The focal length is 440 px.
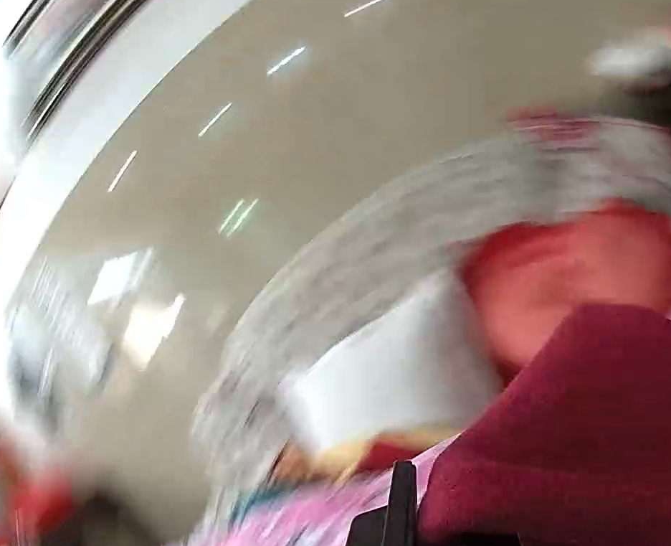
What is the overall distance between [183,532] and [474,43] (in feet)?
6.79

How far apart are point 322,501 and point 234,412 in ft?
1.75

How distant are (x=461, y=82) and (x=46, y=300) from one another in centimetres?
166.7

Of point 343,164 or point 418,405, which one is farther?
point 343,164

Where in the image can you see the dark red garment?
(667, 428)

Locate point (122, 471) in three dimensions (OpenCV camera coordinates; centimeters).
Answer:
(-95.7, 78.0, 160.5)

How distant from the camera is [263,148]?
1.21 meters

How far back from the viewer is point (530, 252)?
0.73 m

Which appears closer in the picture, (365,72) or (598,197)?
(598,197)

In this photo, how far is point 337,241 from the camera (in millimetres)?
943

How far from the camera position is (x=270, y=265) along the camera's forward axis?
1.26 m

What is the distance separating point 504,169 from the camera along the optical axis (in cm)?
81.0

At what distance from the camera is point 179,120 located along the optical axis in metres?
1.26

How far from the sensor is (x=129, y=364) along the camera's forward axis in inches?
57.77

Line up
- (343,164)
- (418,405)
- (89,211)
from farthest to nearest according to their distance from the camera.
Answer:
1. (89,211)
2. (343,164)
3. (418,405)

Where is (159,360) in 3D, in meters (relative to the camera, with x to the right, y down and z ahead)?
(-0.616, 0.272, 1.425)

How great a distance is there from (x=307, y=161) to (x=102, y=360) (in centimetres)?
105.4

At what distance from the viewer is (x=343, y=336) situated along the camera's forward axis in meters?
0.90
